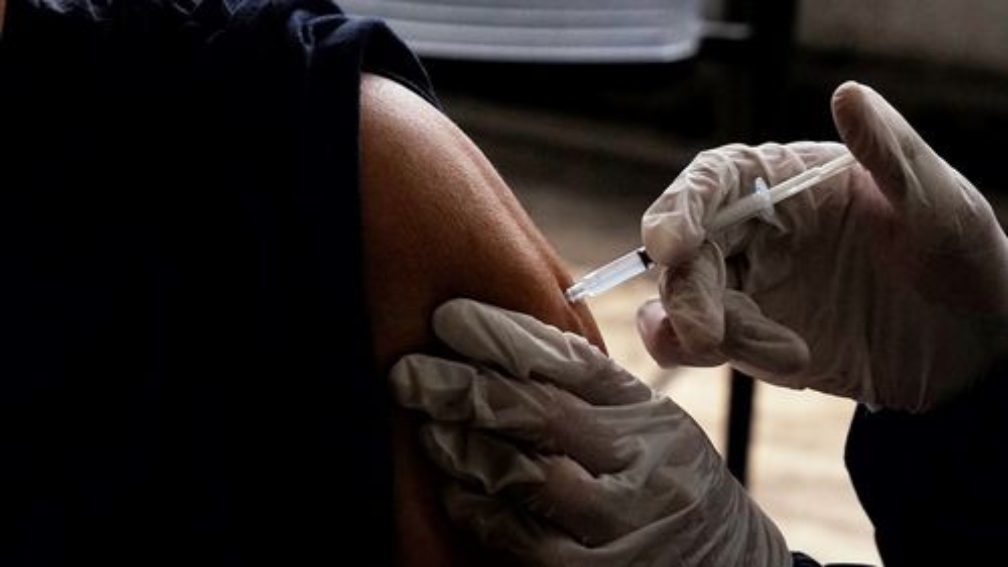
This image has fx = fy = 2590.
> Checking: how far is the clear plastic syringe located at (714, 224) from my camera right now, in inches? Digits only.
34.3
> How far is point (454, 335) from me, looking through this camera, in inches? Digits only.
33.0
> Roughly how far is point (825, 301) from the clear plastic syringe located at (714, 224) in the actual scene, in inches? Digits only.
2.9
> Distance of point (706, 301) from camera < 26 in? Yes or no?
no
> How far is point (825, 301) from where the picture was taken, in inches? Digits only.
36.4
